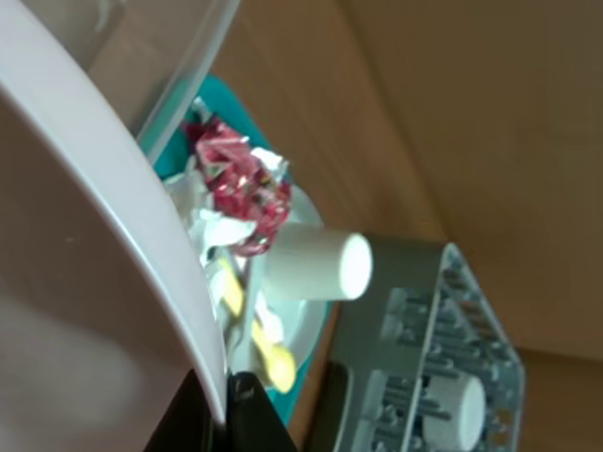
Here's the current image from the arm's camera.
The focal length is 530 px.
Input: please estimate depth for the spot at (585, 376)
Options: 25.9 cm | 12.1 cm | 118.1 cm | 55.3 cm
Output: 118.1 cm
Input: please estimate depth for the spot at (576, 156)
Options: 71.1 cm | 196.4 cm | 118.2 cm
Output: 71.1 cm
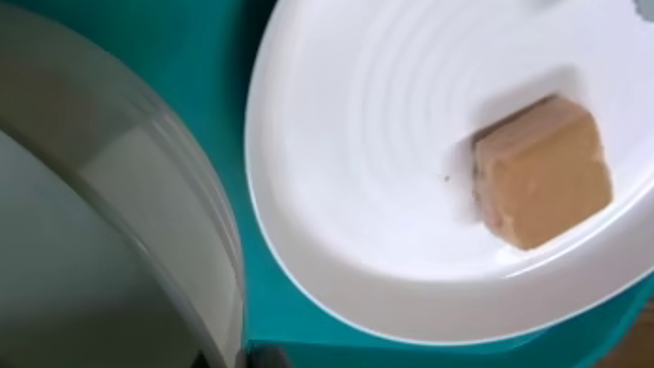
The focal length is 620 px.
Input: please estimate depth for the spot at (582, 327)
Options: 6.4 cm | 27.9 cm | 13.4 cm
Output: 27.9 cm
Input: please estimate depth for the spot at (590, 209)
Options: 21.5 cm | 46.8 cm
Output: 21.5 cm
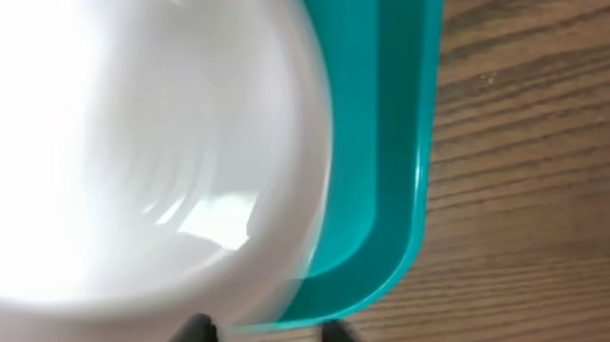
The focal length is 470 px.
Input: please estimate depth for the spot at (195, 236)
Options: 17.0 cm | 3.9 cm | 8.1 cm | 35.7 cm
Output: 17.0 cm
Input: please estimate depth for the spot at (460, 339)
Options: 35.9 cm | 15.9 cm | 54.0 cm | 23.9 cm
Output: 23.9 cm
